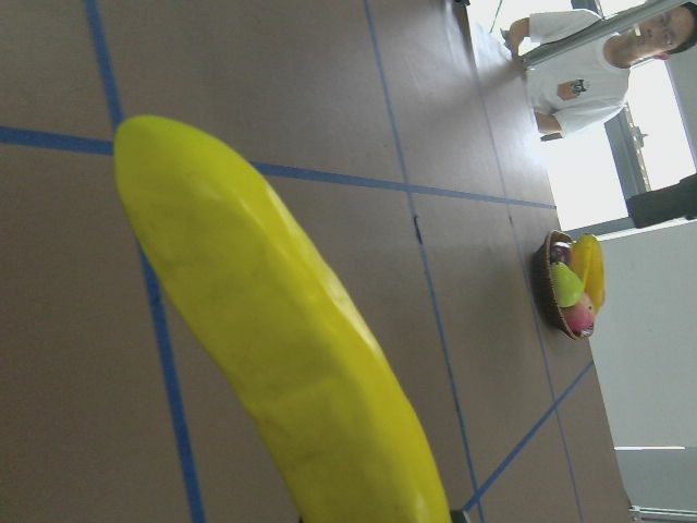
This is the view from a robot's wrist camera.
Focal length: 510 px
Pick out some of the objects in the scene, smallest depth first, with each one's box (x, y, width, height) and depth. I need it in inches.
green pear: [551, 262, 33, 45]; 37.9 in
brown wicker basket: [533, 231, 57, 109]; 39.1 in
purple fruit: [550, 242, 22, 23]; 39.5 in
red apple: [561, 293, 34, 39]; 39.6 in

